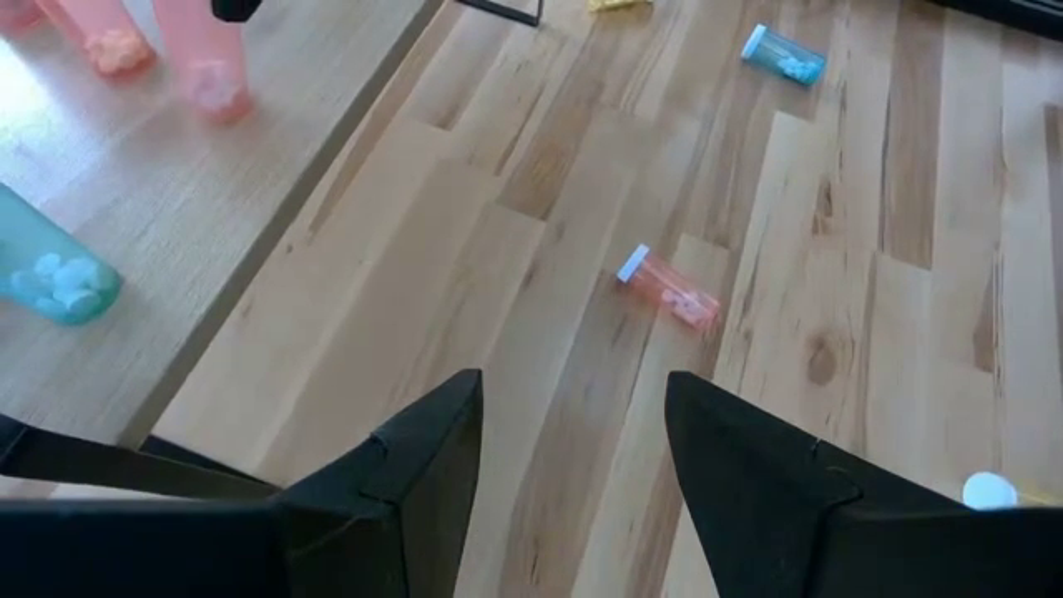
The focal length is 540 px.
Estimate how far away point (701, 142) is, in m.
0.403
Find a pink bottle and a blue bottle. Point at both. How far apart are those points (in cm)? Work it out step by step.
Pink bottle: pixel (668, 289), depth ≈ 33.8 cm
Blue bottle: pixel (779, 52), depth ≈ 43.2 cm
Difference across the image ≈ 22.6 cm
Depth difference = 43.2 − 33.8 = 9.4 cm
Distance = √(difference across the image² + depth difference²) = √(22.6² + 9.4²) = 24.5 cm
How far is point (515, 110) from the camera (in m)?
0.400
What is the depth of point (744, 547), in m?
0.077
